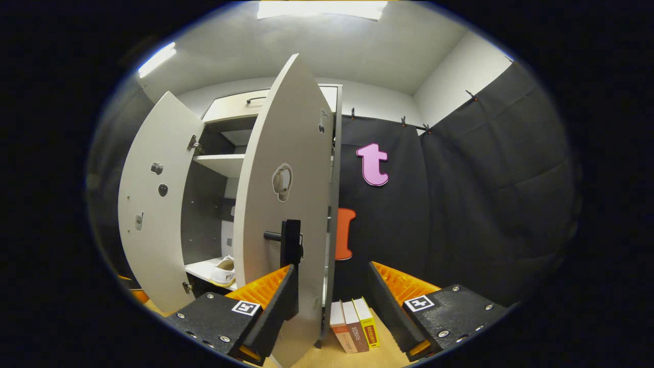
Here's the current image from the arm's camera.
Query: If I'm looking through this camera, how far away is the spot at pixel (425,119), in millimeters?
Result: 1519 mm
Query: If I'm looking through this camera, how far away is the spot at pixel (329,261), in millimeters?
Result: 336 mm
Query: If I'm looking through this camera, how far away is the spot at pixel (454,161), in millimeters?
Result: 690 mm
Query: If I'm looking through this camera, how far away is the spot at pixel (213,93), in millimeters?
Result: 1386 mm
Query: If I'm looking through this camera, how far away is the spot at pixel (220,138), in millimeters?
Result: 565 mm
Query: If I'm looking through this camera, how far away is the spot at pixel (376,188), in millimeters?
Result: 859 mm
